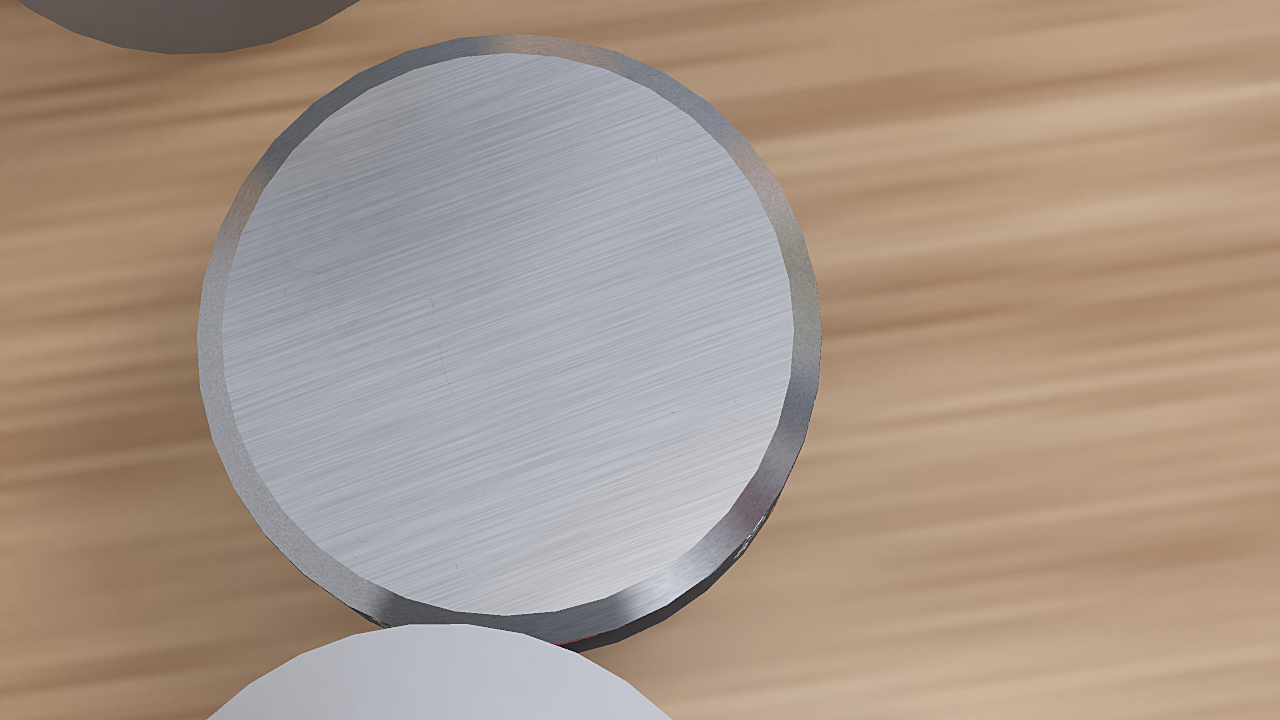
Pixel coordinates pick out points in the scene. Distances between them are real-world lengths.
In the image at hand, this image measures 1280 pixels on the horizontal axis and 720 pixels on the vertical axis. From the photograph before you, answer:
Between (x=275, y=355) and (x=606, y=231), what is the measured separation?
4.8 cm

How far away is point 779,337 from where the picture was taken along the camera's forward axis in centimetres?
34.9

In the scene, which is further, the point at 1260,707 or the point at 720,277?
the point at 1260,707

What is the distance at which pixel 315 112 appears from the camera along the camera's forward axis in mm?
357

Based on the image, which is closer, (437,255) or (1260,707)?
(437,255)

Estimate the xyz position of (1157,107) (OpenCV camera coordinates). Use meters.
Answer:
(0.078, -0.038, 0.390)

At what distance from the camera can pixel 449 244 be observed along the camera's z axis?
0.35 metres

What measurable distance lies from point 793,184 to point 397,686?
0.484 feet

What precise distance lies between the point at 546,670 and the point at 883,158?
144mm

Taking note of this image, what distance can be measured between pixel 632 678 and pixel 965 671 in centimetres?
4.8

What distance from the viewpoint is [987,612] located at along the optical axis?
14.86 inches

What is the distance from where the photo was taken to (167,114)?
0.39 metres

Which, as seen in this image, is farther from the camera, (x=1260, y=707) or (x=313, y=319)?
(x=1260, y=707)

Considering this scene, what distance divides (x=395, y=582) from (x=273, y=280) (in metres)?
0.04

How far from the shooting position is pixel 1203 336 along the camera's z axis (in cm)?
38.4

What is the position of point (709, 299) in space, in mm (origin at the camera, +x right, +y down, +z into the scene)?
(9, -8, 350)

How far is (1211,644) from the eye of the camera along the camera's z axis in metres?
0.38

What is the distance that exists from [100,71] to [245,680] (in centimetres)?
9.4

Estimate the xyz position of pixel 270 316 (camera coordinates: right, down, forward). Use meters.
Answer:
(-0.050, -0.006, 0.349)

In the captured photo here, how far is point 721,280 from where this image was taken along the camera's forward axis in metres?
0.35

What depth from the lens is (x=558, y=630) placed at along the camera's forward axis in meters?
0.34
